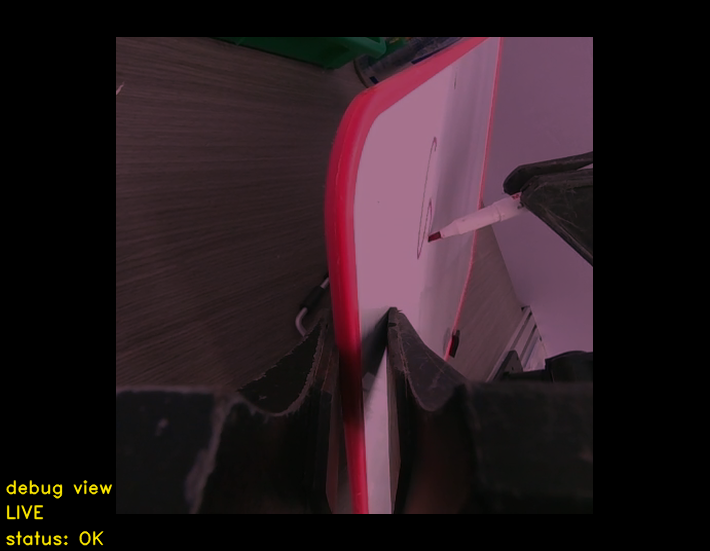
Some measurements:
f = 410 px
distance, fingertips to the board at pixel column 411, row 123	7 cm
